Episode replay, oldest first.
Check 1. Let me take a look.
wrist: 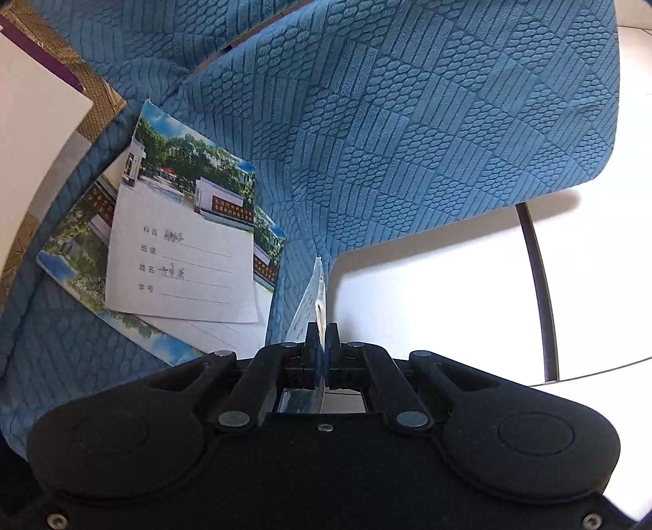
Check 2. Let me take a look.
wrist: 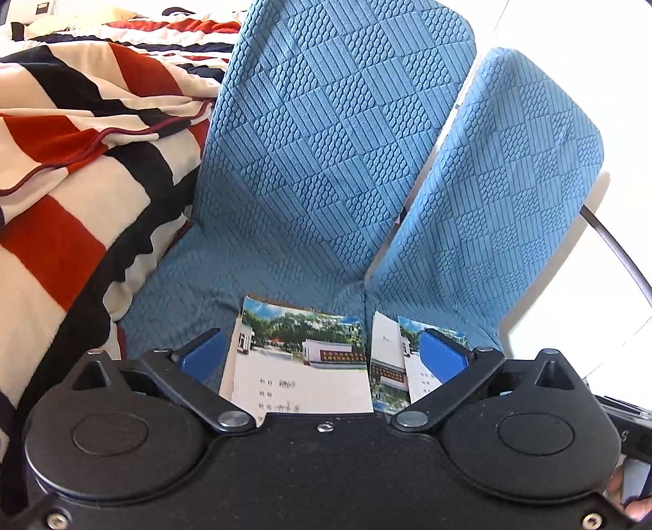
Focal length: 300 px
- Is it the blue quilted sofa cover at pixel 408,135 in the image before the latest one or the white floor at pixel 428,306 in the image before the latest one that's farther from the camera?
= white floor
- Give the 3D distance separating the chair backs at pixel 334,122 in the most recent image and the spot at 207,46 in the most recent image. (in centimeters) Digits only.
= 80.4
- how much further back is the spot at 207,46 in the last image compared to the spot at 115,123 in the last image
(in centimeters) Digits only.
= 50.5
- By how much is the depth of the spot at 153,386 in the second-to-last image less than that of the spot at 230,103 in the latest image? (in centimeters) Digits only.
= 35.3
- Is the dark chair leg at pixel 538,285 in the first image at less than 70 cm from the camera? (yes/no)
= yes
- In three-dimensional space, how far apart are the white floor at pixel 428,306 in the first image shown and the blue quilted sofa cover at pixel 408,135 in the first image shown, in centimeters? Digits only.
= 27.8
